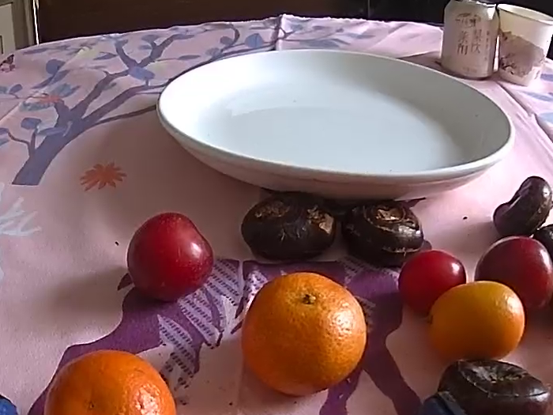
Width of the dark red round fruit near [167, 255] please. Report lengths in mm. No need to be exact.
37 millimeters.
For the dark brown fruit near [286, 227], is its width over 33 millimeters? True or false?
True.
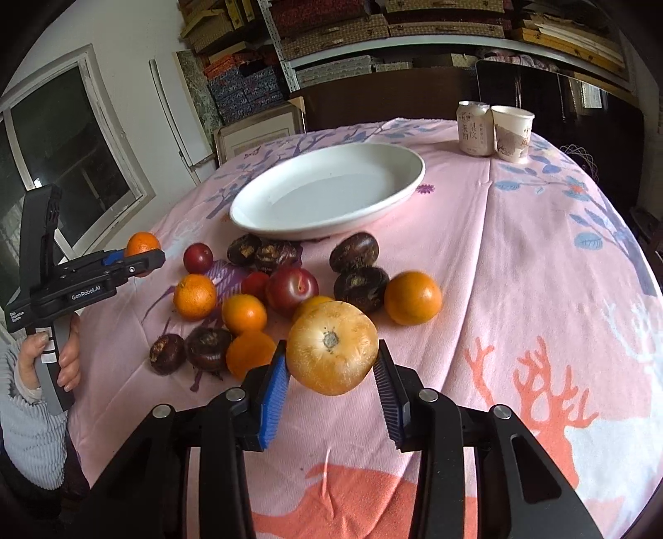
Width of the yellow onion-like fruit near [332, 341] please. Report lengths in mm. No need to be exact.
38 millimeters.
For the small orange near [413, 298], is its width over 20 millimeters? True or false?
True.
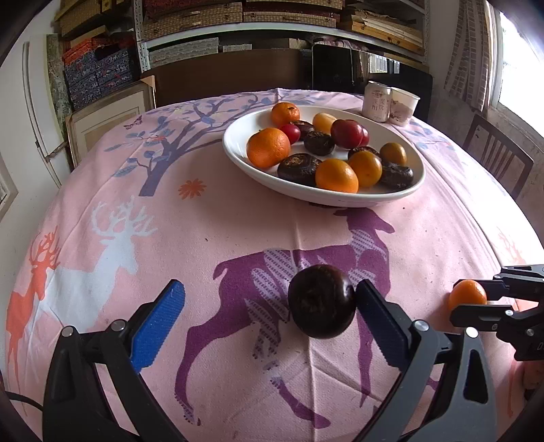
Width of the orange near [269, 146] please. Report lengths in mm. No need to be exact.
46 millimeters.
